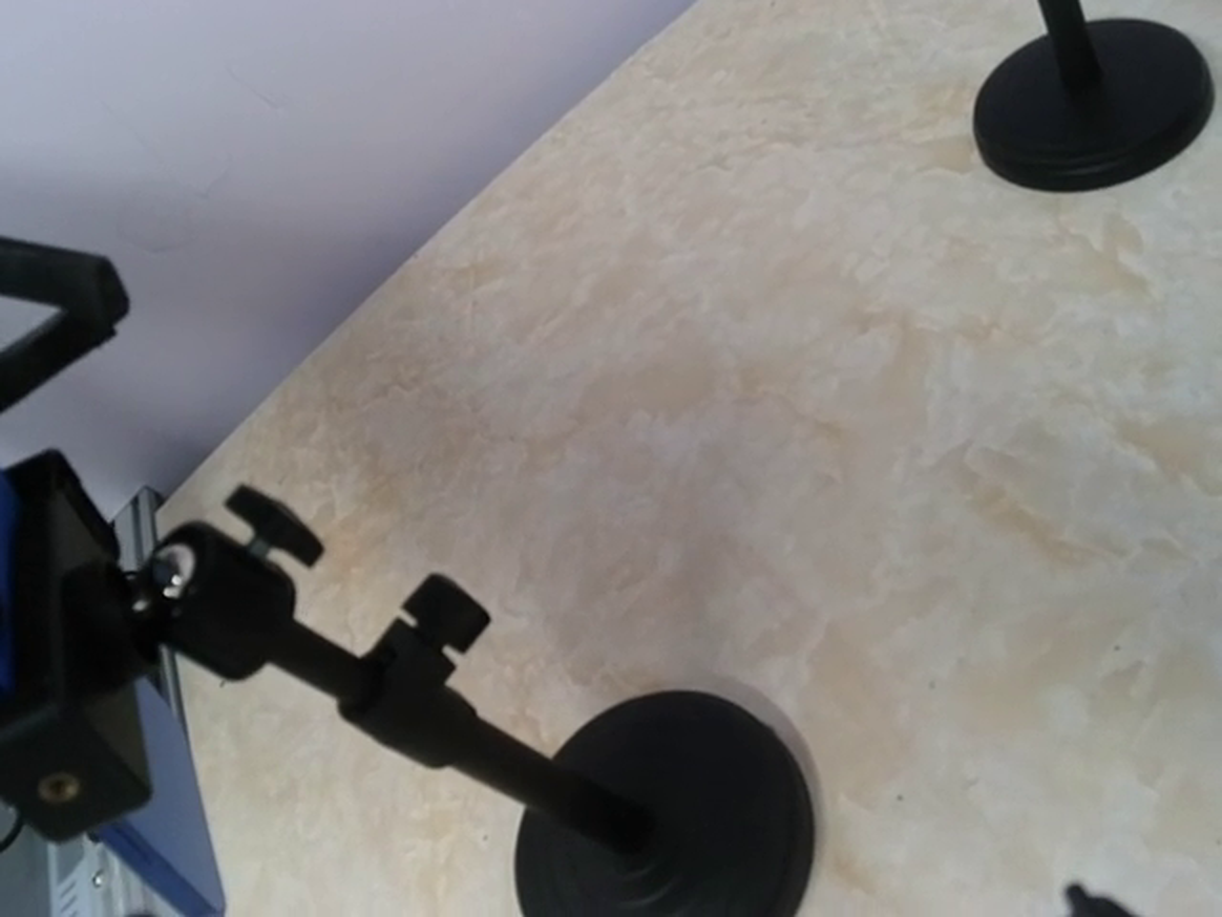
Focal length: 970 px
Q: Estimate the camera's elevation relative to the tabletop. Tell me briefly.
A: The camera is at 298 mm.
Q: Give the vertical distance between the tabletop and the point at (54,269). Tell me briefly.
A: It's 259 mm up.
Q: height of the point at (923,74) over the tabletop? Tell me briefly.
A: It's 0 mm up.
